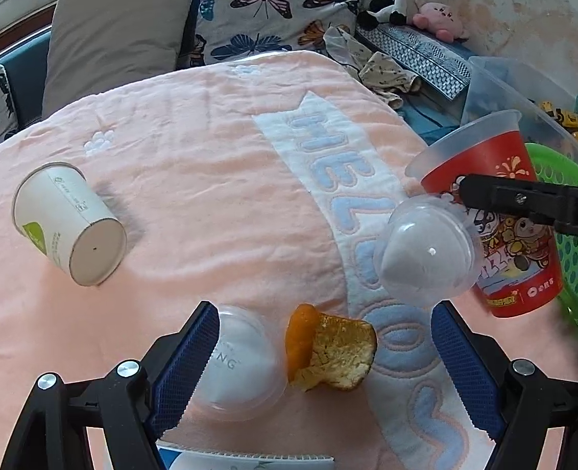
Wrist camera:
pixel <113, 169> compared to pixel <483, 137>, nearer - Pixel <483, 137>.
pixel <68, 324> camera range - 17.8 cm.
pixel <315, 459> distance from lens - 10.7 cm.
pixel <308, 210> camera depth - 24.1 cm.
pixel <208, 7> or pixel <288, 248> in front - Pixel <288, 248>.
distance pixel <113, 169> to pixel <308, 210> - 19.6 cm.
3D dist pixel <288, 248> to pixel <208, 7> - 99.7 cm.
